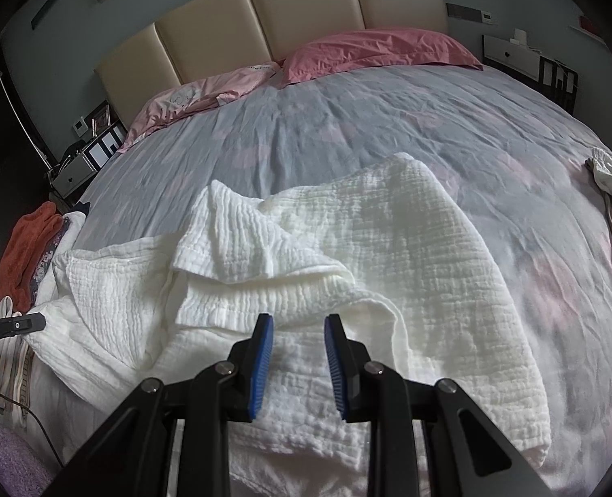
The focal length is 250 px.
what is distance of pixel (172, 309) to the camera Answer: 177 mm.
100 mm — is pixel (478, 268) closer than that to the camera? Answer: No.
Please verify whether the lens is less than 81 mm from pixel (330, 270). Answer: No.
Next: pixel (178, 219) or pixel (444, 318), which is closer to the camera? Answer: Pixel (444, 318).
